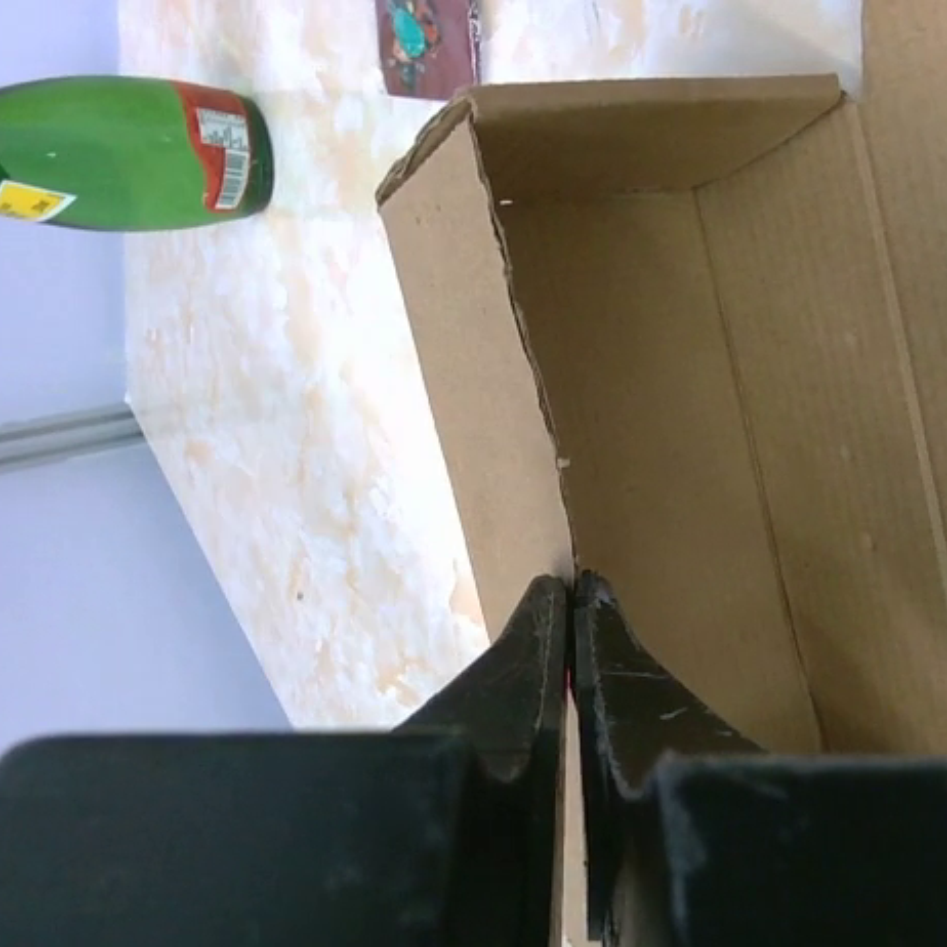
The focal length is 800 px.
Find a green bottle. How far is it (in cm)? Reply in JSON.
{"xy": [93, 152], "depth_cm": 34.6}
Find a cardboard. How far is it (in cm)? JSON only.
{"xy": [843, 374], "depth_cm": 19.5}
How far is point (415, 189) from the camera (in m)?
0.151
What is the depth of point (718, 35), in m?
0.198
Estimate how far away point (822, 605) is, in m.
0.216
